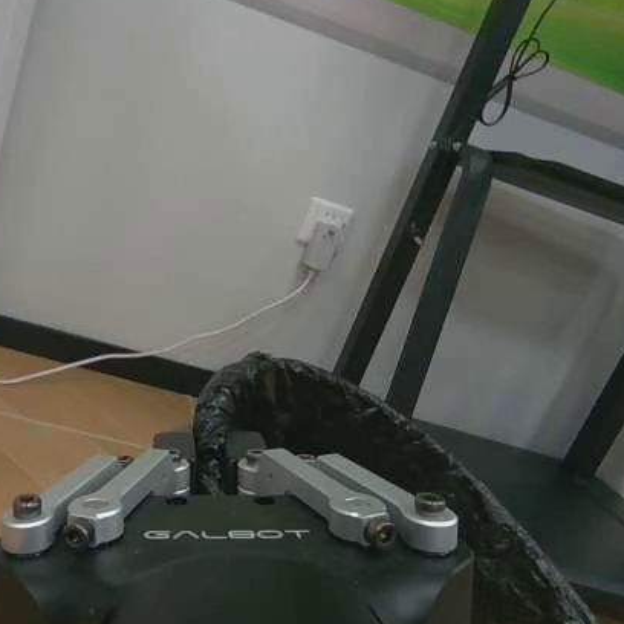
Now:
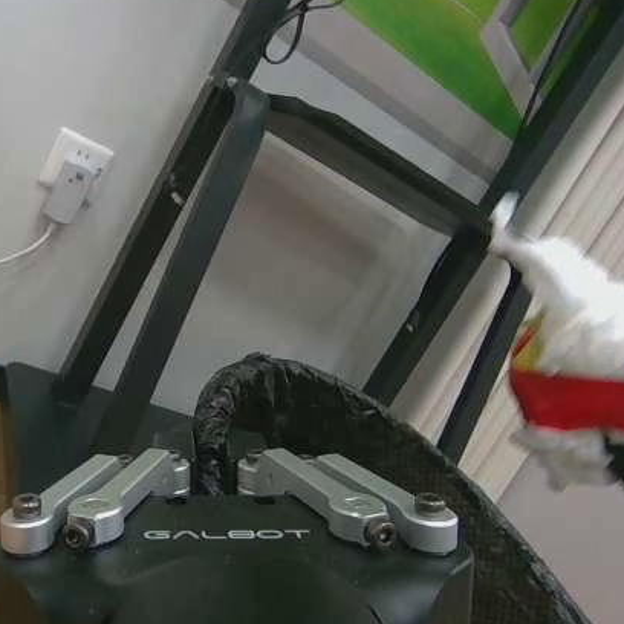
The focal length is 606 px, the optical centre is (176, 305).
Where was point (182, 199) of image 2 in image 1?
[421, 240]
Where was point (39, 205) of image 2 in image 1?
[299, 258]
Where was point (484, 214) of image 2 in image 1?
out of view
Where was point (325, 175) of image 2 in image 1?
[539, 202]
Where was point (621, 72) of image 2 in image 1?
out of view
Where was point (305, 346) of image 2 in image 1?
[536, 356]
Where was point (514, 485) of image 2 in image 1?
out of view
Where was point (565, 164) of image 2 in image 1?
out of view
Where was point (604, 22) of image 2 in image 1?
out of view
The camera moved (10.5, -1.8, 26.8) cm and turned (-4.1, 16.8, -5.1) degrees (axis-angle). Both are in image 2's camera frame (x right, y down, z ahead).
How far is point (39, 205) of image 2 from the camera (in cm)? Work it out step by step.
Match in image 1: (299, 258)
Lens distortion: small
Corrected for the turn = (299, 258) rotated by (4.1, -16.8, 5.1) degrees = (126, 218)
Parallax in x = 126 - 39 = 87 px
Pixels from centre = 126 - 176 = -50 px
Depth = (focal length · move right - pixels from centre · move ahead) / parallax = (606 · 10.5 - (-50) · 26.8) / 87 = (6363 - (-1340)) / 87 = 7703 / 87 = 88.5 cm
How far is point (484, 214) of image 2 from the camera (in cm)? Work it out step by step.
Match in image 1: out of view, so can't triangulate
Depth ≈ 74.6 cm
